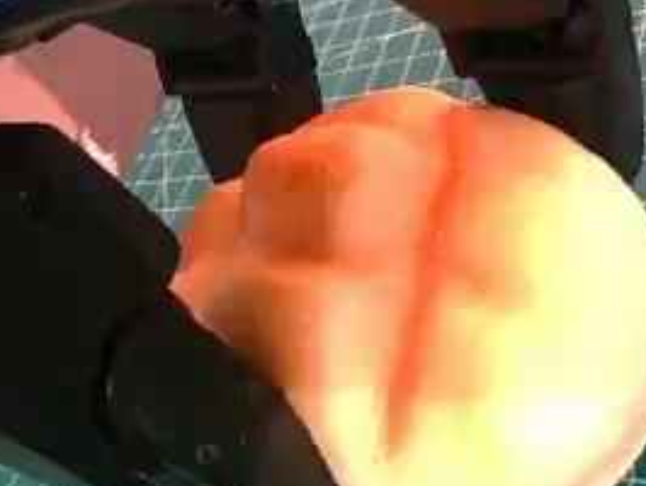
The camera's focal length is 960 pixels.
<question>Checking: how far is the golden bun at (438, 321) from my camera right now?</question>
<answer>Maybe 4.6 in.</answer>
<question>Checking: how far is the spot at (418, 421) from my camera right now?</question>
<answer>Maybe 4.6 in.</answer>
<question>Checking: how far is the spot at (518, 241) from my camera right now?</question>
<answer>Maybe 4.5 in.</answer>
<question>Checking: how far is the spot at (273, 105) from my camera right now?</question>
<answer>Maybe 5.5 in.</answer>
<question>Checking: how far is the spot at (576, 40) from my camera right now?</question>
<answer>Maybe 4.6 in.</answer>
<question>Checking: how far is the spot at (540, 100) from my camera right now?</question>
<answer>Maybe 4.8 in.</answer>
